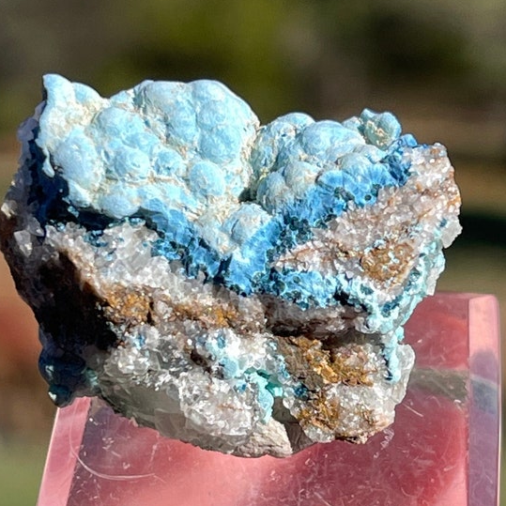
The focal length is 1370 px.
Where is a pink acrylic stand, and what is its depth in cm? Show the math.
Location: (318, 474)
Edges: (40, 493), (498, 406)
Apparent size = √((498 - 40)² + (493 - 406)²) = 466 px
True size ≈ 3.9 cm
Distance from the camera = focal length · true size / apparent size = 1370 · 3.9 / 466 = 11.5 cm
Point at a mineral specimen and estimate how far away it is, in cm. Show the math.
Location: (224, 259)
Edges: (3, 207), (412, 308)
Apparent size = √((412 - 3)² + (308 - 207)²) = 421 px
True size ≈ 2.9 cm
Distance from the camera = focal length · true size / apparent size = 1370 · 2.9 / 421 = 9.4 cm
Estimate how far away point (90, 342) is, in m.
0.10
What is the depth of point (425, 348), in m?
0.12
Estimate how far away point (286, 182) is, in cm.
9.5
